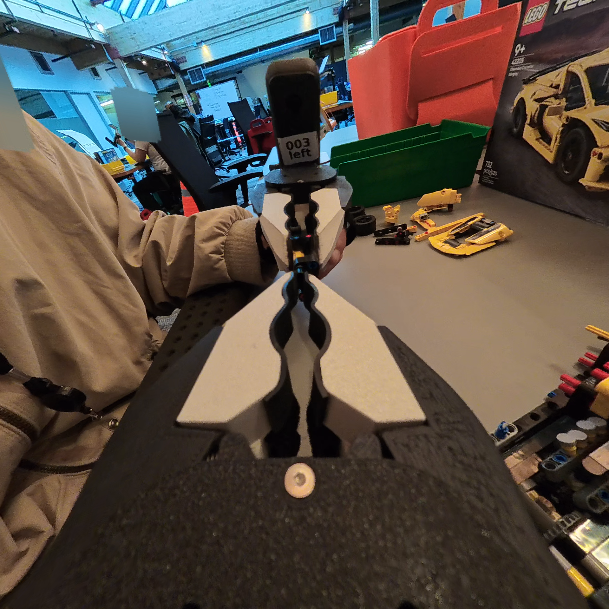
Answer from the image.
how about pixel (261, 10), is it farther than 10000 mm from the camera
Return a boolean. False
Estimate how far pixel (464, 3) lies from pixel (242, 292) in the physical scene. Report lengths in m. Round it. roughly 5.21 m
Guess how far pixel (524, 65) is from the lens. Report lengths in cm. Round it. 39 cm.
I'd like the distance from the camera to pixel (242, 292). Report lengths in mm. Around 391 mm.
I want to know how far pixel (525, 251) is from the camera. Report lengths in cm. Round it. That's 34 cm.
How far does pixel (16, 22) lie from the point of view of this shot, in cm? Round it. Estimated at 406 cm.
